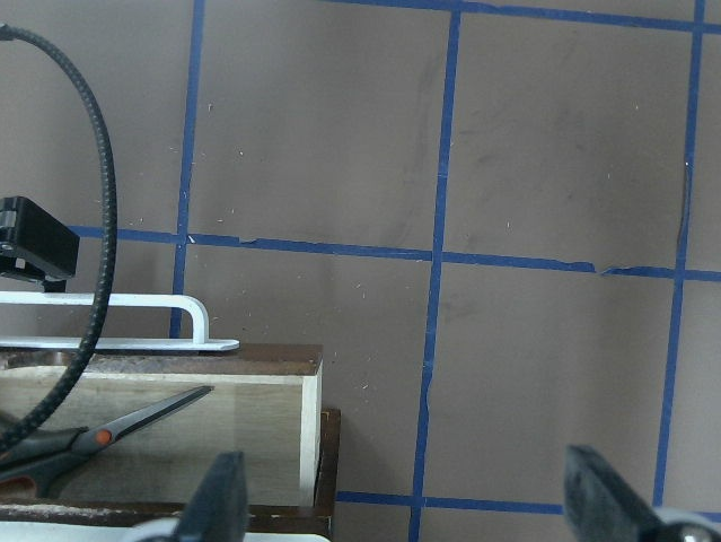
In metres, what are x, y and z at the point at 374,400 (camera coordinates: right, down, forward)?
(0.013, 0.124, 0.503)

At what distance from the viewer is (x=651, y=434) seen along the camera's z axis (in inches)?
20.06

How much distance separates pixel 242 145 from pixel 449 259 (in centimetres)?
22.5

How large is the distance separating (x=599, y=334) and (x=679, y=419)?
0.12 metres

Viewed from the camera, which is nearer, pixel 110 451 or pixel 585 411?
pixel 110 451

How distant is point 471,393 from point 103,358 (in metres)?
0.32

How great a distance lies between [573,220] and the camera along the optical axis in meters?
0.50

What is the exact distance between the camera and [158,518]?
29.2 centimetres

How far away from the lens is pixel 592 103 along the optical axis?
501 mm

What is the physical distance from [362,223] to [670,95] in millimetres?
321

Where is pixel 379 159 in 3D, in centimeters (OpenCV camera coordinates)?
(1.8, -10.6, 49.8)

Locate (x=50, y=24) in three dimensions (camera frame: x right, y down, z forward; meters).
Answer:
(-0.290, -0.231, 0.489)

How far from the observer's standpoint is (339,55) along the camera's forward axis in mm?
495

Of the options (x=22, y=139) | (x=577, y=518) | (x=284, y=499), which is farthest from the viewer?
(x=22, y=139)

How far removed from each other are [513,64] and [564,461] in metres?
0.39

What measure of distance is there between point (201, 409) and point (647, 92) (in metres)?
0.49

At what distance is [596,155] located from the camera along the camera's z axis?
502 mm

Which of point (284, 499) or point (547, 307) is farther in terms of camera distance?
point (547, 307)

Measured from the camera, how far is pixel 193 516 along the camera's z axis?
0.369 feet

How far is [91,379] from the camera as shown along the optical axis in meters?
0.38

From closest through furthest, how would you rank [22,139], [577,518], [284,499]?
[577,518]
[284,499]
[22,139]

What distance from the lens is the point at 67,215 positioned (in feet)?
1.62

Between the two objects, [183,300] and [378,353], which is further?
[378,353]
